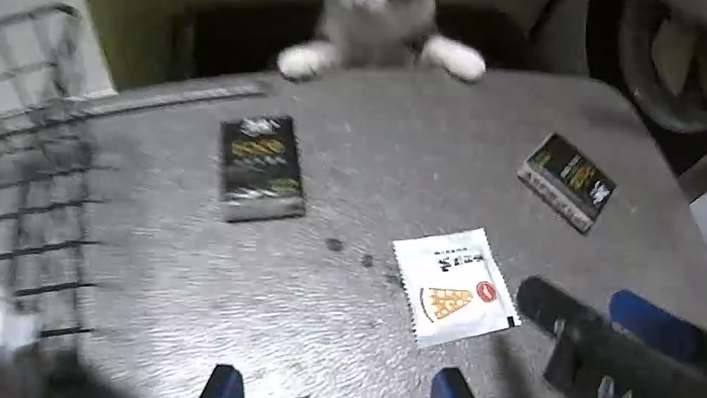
In the real world, how wide is the tall box at pixel 260,167? Tell me briefly. Close to 0.045 m.
What is the true 3D distance from the cat at pixel 377,11 to the tall box at pixel 260,167? Tell me briefly. Around 0.191 m.
Depth check: which is nearer the camera, the angled box at pixel 566,182 or the cat? Tell me briefly. the angled box
